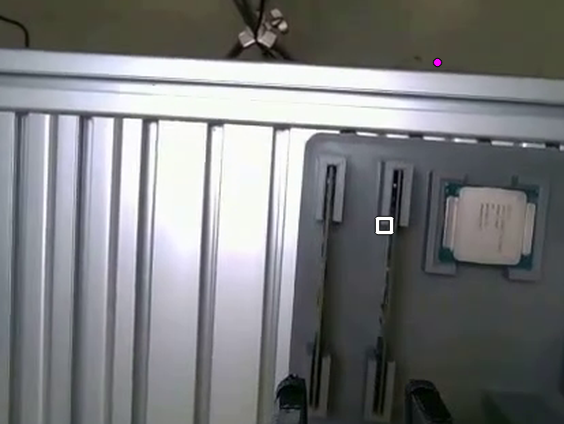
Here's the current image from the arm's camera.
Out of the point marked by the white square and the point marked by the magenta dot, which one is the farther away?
point marked by the magenta dot
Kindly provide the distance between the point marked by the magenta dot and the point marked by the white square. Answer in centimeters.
97.0
